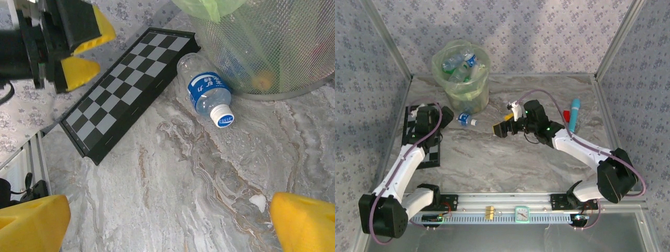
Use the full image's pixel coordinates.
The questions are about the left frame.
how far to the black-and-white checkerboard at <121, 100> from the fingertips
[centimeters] 37.4 cm
